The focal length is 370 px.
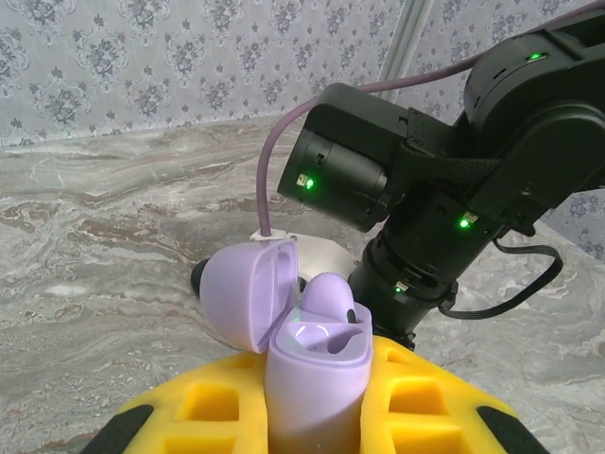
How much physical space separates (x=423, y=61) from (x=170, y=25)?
1.764 feet

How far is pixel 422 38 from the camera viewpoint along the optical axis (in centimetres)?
79.7

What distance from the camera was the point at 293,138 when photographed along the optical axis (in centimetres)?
65.6

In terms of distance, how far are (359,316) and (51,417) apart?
0.953 ft

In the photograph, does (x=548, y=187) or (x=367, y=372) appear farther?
(x=548, y=187)

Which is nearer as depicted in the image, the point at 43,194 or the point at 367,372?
the point at 367,372

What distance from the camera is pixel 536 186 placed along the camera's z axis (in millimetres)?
158

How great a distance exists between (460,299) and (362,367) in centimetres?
42.7

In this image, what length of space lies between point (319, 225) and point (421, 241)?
0.937ft

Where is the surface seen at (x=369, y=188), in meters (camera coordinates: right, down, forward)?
(0.033, -0.021, 0.197)

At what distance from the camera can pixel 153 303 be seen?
351 mm

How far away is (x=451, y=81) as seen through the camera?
30.49 inches

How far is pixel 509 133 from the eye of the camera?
0.157 m

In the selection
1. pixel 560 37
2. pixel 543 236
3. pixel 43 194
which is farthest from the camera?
pixel 543 236

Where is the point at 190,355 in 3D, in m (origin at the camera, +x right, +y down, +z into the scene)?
(-0.101, 0.111, 0.321)

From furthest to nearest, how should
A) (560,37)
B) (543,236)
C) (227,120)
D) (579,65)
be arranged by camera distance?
(227,120) > (543,236) > (560,37) > (579,65)

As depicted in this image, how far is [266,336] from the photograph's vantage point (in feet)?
0.252

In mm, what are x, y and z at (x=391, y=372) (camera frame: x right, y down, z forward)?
(16, 28, 71)

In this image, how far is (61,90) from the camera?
1.615 feet

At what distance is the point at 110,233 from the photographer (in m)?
0.402

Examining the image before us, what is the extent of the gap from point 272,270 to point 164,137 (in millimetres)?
549

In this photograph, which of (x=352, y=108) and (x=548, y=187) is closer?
(x=548, y=187)

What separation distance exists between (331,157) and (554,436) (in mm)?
347
